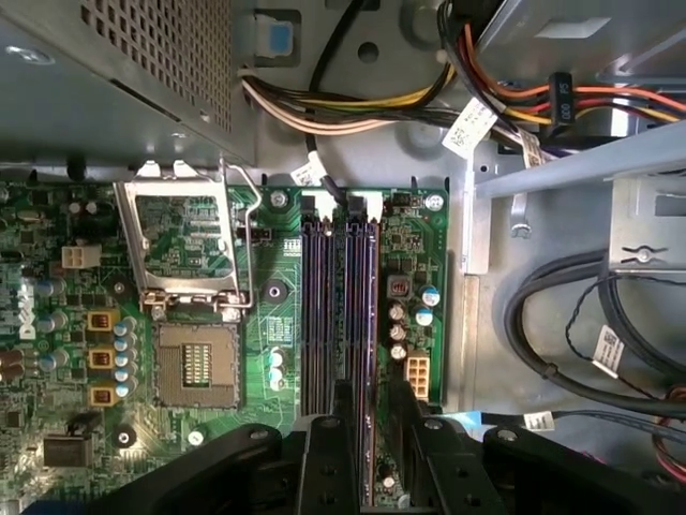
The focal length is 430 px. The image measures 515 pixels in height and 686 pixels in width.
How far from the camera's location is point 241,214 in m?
0.185

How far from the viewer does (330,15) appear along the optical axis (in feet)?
0.653

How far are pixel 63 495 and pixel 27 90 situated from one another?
21.1cm

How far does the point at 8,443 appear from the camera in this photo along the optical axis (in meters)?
0.209

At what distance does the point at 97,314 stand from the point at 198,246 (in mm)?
57

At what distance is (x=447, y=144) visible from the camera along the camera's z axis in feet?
0.567

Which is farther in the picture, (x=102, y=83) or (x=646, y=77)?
(x=646, y=77)

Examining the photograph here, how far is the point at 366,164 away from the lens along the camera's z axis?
0.672 ft

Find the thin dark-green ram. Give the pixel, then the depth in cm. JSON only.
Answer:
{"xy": [356, 323], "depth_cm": 19.4}

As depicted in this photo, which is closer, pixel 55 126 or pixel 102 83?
pixel 102 83

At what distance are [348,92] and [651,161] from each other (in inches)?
5.64

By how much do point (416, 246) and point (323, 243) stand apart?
0.044 m

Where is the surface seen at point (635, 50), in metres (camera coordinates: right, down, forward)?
(0.106, -0.077, 0.153)

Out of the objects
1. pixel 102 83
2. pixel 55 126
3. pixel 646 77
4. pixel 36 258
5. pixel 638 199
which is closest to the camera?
pixel 102 83

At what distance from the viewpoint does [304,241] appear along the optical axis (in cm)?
19.3

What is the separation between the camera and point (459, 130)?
0.170 metres

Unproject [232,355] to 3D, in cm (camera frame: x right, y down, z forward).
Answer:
(-5.3, 4.4, 20.1)

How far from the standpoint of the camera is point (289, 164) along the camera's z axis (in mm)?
205
